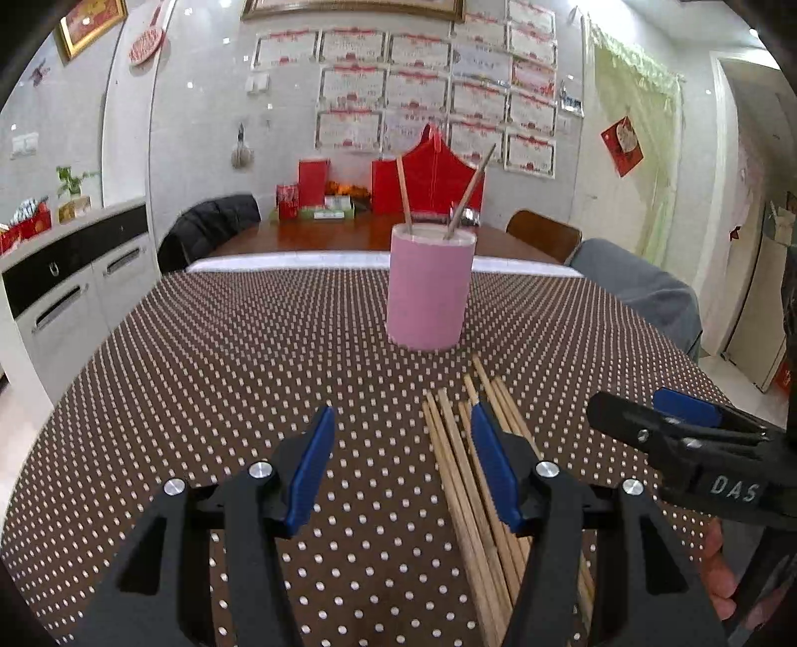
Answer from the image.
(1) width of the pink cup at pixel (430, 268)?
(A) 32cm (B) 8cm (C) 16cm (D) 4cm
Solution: (B) 8cm
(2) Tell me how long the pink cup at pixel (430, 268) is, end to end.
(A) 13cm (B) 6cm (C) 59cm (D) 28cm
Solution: (A) 13cm
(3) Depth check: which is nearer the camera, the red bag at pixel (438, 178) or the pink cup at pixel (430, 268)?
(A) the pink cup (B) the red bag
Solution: (A) the pink cup
